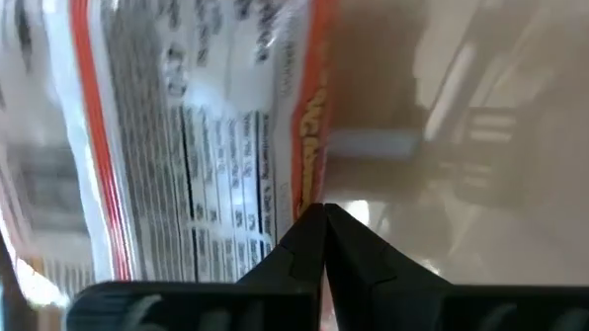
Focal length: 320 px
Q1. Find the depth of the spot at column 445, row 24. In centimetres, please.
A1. The spot at column 445, row 24 sits 9.6 cm from the camera.

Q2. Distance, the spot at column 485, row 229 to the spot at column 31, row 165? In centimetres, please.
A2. The vector from the spot at column 485, row 229 to the spot at column 31, row 165 has a length of 15.9 cm.

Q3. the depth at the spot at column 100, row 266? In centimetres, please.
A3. From where the picture was taken, the spot at column 100, row 266 is about 11.5 cm away.

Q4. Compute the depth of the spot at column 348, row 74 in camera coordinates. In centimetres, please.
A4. The spot at column 348, row 74 sits 10.7 cm from the camera.

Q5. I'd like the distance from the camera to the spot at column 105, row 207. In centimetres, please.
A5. The spot at column 105, row 207 appears at a camera distance of 10.8 cm.

